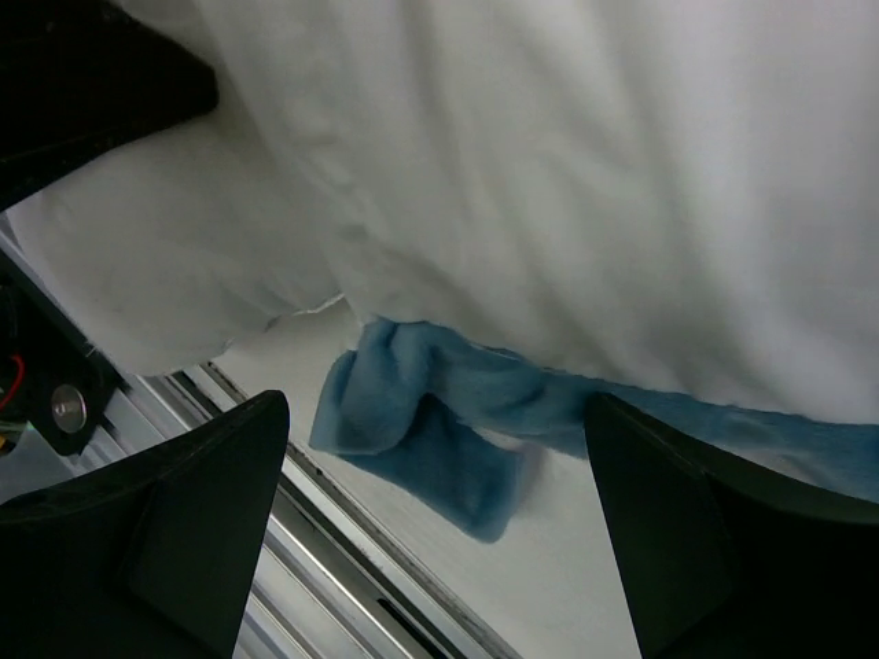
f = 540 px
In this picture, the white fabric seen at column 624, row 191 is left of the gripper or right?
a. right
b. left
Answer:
a.
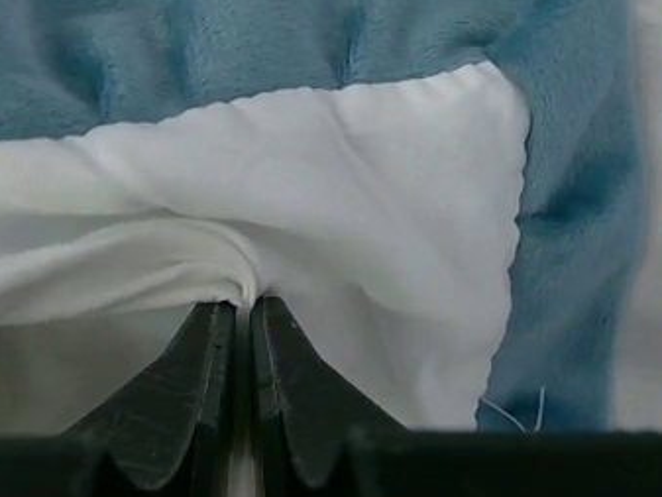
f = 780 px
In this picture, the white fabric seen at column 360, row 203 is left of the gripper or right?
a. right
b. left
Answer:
a.
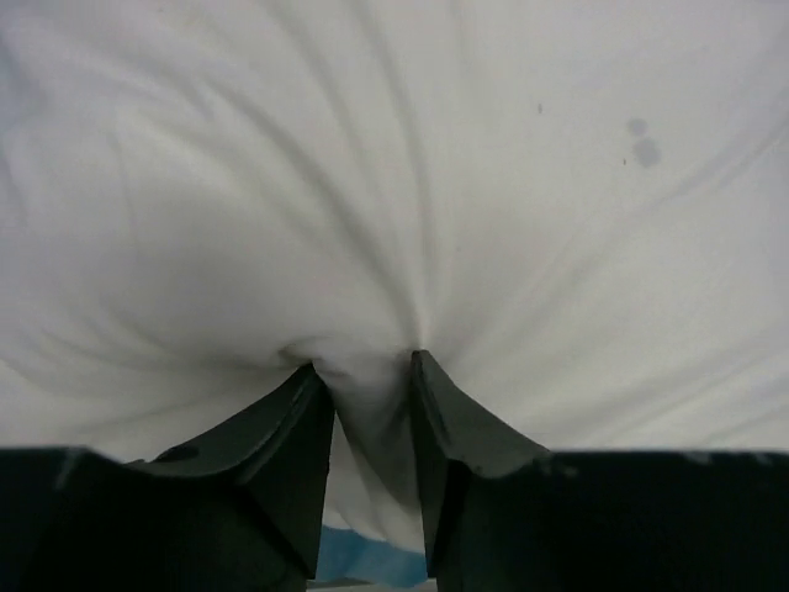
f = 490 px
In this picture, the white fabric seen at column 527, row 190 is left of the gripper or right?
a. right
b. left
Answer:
a.
